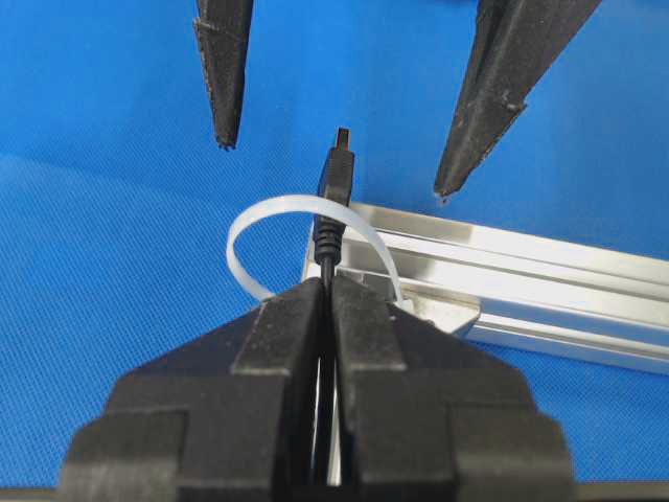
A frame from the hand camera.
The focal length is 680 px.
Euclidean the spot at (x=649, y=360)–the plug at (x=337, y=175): 13.2 centimeters.
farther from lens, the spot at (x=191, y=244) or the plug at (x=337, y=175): The spot at (x=191, y=244).
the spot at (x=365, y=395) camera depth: 8.7 centimeters.
